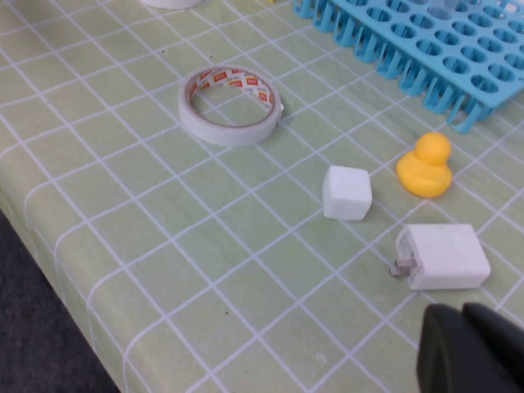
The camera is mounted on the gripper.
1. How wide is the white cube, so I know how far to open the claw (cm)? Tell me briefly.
Around 4.1 cm, I'd say.
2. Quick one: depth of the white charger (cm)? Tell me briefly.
About 37.0 cm.
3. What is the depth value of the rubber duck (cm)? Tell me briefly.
Maybe 43.5 cm.
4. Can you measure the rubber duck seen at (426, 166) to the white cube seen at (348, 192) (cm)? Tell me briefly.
8.6 cm
